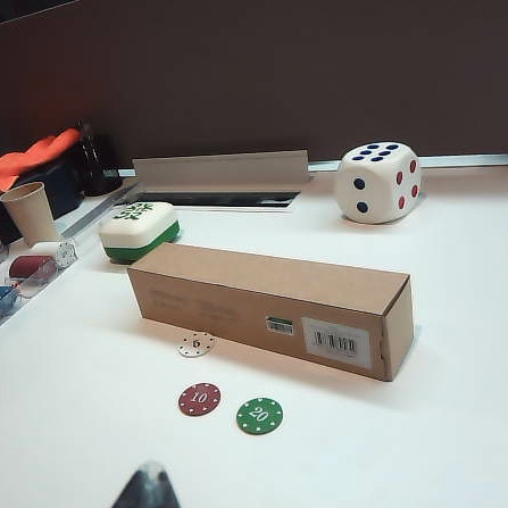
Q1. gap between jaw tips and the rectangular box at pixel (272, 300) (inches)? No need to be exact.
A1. 15 in

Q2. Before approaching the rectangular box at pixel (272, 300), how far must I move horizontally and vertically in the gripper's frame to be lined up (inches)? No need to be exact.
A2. 3 in to the right, then 7 in down

